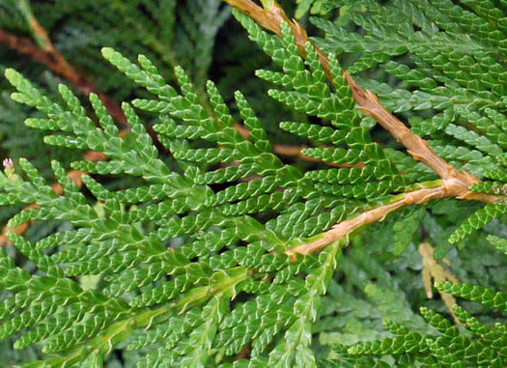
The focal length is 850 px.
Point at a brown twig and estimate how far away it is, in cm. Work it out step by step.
Location: (436, 276)
Endpoints: (422, 242), (457, 324)
Size in pixels = √((457 − 422)² + (324 − 242)²) = 89 px
Actual size ≈ 1.8 cm
Distance = focal length × actual size / size in pixels = 850 × 1.8 / 89 = 17.2 cm
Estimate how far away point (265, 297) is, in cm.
12.7
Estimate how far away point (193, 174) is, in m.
0.132
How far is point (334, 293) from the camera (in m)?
0.172
